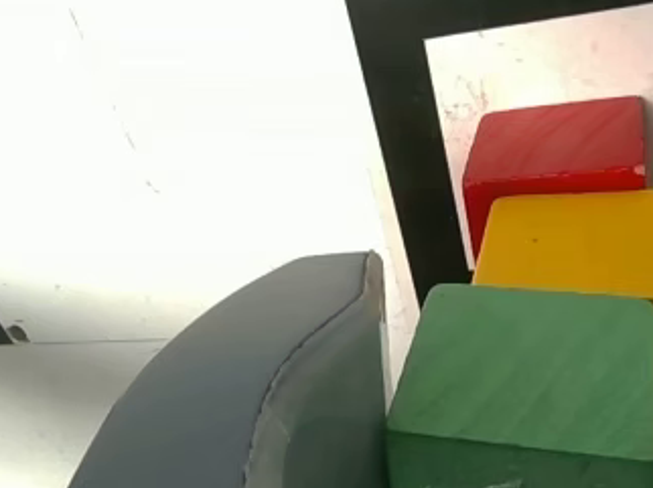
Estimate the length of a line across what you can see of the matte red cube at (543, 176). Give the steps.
Real size ≈ 3.9 cm
Opposite edges: (462, 188), (643, 162)
Apparent size = √((643 − 462)² + (188 − 162)²) = 183 px
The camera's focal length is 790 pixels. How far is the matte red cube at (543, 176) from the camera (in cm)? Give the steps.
Distance from the camera = focal length × real size ÷ apparent size = 790 × 3.9 ÷ 183 = 16.8 cm
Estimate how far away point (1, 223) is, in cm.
27.6
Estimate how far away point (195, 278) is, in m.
0.269
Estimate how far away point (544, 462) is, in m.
0.111
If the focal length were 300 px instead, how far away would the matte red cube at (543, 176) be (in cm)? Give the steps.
Distance from the camera = focal length × real size ÷ apparent size = 300 × 3.9 ÷ 183 = 6.4 cm
